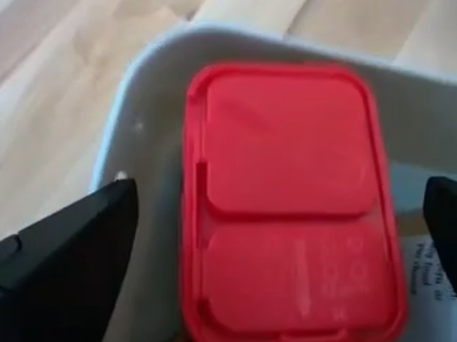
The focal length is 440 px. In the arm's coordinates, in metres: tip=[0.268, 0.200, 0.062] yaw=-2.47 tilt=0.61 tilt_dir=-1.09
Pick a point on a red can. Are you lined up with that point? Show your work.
Red can: pixel (288, 209)
Spot straight below the gripper: (283, 195)
Offset right in the picture ≈ -0.003 m
Offset up in the picture ≈ -0.004 m
Picture right, in the arm's axes = (cos(yaw), sin(yaw)) = (cos(-2.47), sin(-2.47)) = (-0.783, -0.622)
Picture up, in the arm's axes = (-sin(yaw), cos(yaw)) = (0.622, -0.783)
Move = offset right × picture right + offset up × picture up = -0.003 × (-0.783, -0.622) + (-0.004) × (0.622, -0.783) = (0.000, 0.005) m
New position = tip + move = (0.268, 0.200) + (0.000, 0.005) = (0.268, 0.205) m
Distance to move = √(0.000² + 0.005²) = 0.005 m
Lined up (within 0.02 m)? 0.005 < 0.02, so yes
